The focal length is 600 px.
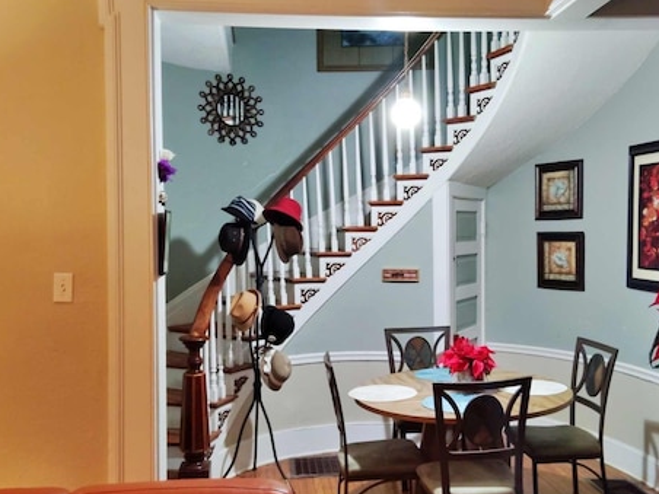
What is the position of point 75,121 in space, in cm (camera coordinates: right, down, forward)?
(-100, -49, 241)

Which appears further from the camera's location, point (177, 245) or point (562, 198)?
point (177, 245)

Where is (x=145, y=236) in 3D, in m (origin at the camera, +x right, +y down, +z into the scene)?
(-0.72, -0.04, 2.39)

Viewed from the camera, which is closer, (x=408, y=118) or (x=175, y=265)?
(x=408, y=118)

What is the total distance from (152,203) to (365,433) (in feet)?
8.71

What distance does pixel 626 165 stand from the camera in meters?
3.78

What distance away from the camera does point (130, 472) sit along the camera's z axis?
2.39m

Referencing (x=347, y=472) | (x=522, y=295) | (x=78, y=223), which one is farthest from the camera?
(x=522, y=295)

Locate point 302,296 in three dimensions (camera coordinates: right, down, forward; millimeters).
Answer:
(-193, 361, 4368)

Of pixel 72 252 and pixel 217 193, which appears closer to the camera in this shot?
pixel 72 252

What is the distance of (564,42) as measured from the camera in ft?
11.4

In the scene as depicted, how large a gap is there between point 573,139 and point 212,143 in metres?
2.93

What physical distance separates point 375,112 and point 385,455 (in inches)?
105

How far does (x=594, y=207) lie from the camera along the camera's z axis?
406 centimetres

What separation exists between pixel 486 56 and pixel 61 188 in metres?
3.00

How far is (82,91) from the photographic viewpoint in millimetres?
2415

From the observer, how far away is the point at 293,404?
4.26 metres

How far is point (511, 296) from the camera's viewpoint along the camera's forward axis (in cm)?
478

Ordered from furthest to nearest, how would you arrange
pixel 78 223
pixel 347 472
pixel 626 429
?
pixel 626 429, pixel 347 472, pixel 78 223

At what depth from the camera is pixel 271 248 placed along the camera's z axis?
4180 millimetres

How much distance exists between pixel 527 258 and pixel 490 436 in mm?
2373

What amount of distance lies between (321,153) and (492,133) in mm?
1275

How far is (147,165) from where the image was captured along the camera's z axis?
2.39m
